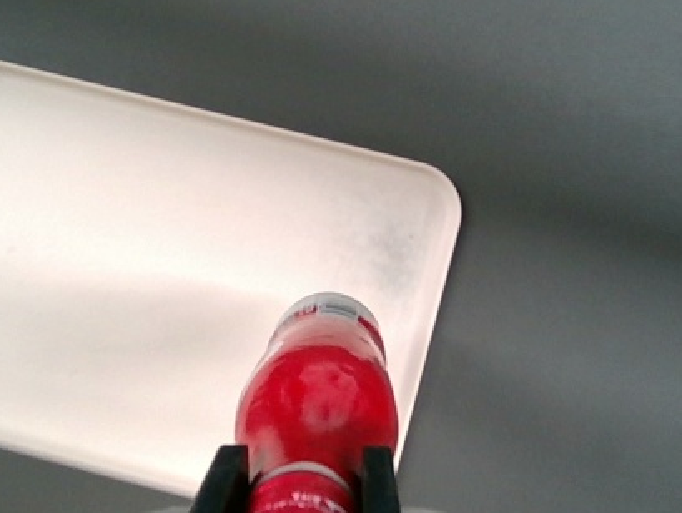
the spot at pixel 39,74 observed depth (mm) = 459
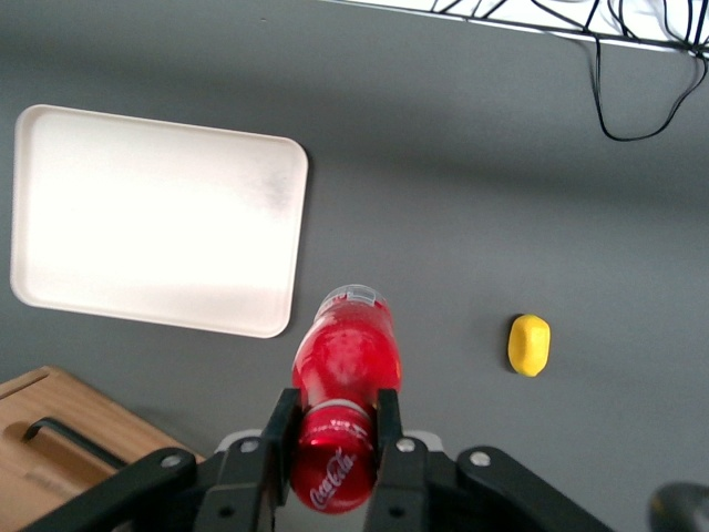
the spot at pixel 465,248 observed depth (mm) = 575
